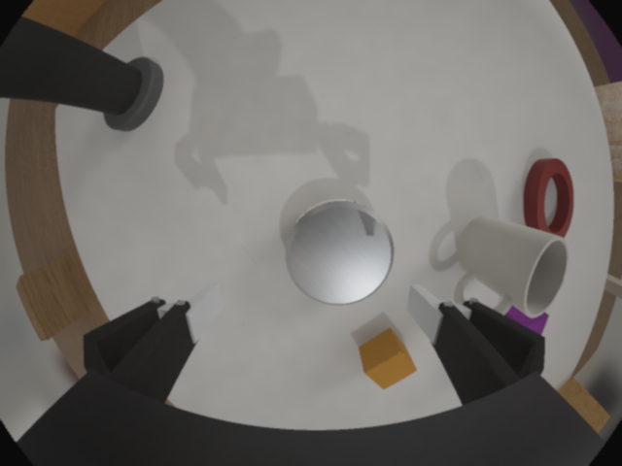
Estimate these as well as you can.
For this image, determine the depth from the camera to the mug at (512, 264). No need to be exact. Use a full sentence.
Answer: From the lens, the mug at (512, 264) is about 5 in away.
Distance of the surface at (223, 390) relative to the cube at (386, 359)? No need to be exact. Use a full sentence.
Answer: The distance of the cube at (386, 359) from the surface at (223, 390) is about 9 in.
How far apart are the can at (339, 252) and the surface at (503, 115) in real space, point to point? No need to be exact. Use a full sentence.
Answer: Between the can at (339, 252) and the surface at (503, 115), the distance is 10 in.
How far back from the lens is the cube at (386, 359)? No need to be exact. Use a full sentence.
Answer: Looking through the camera, the cube at (386, 359) is about 7 in away.
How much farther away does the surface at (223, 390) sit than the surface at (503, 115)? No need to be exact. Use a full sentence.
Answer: The distance from the camera to the surface at (223, 390) minus the distance to the surface at (503, 115) comes out to 3 in.
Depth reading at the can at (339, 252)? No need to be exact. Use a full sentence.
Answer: The distance between the lens and the can at (339, 252) is 6 in.
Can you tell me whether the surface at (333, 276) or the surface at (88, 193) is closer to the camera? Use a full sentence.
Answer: The nearer to the camera, of the surface at (333, 276) and the surface at (88, 193), is the surface at (333, 276).
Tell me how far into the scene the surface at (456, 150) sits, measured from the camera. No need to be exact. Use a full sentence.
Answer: The distance between the camera and the surface at (456, 150) comes out to 7 in.
